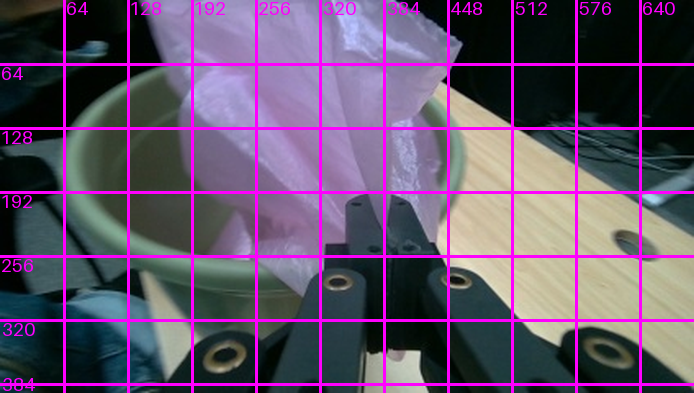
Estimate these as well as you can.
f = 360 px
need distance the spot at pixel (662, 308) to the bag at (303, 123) Around 0.435m.
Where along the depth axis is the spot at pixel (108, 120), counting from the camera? 0.205m from the camera.
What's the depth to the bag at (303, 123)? Somewhere near 0.147m.
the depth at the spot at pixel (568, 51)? Roughly 1.505m from the viewpoint.
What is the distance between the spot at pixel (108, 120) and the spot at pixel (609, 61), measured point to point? I'd say 2.241m.
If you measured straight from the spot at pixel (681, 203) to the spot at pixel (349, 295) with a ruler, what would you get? It comes to 2.052m.
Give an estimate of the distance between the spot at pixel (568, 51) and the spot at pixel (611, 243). Close to 1.414m.
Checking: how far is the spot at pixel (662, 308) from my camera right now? About 0.367m from the camera.
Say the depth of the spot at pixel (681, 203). 1.523m or so.
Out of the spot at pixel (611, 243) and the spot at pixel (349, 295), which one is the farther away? The spot at pixel (611, 243) is further away.
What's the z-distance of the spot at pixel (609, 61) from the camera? 1.778m.
